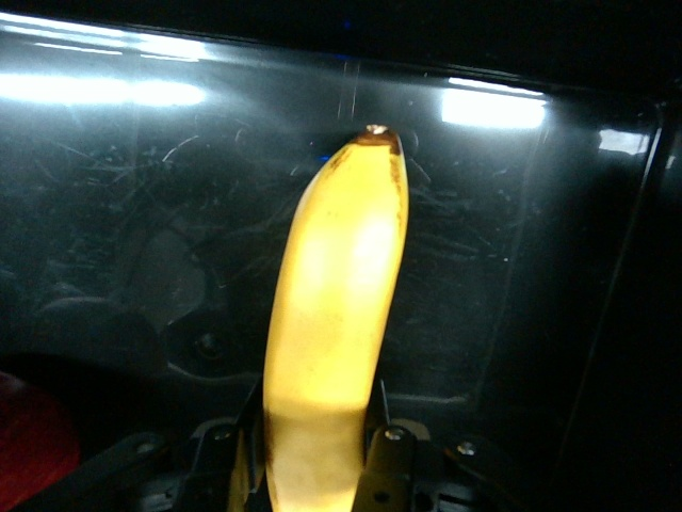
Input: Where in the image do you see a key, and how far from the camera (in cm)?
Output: I can't spot any key.
